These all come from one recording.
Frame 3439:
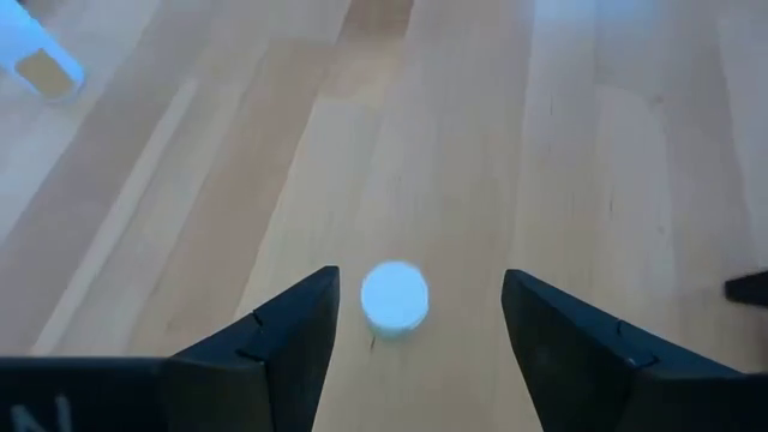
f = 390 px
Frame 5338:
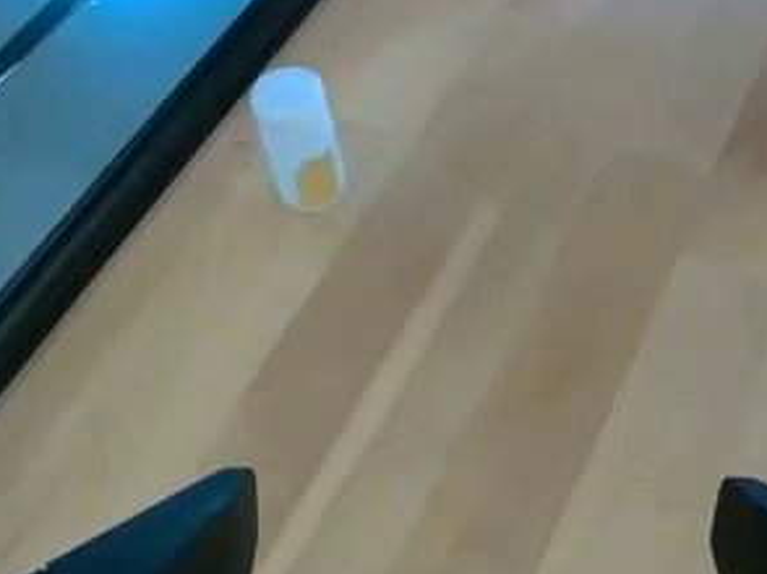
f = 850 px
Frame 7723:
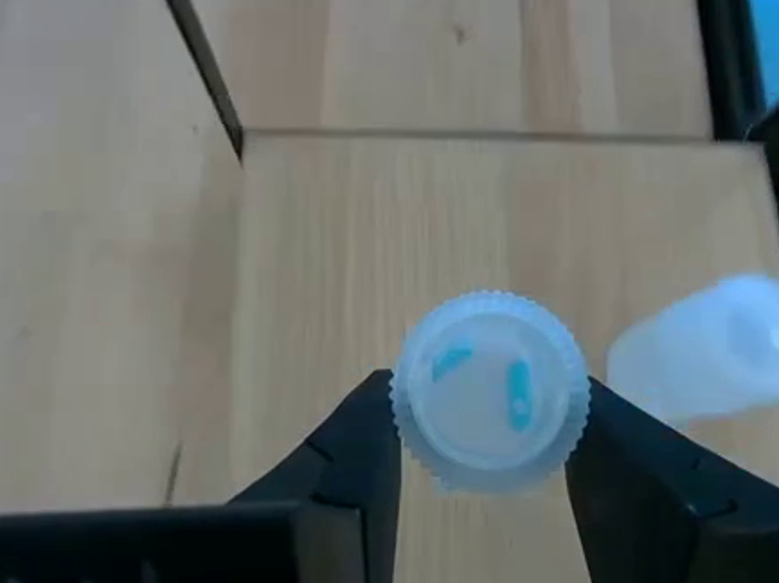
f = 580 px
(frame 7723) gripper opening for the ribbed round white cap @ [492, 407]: 32 mm
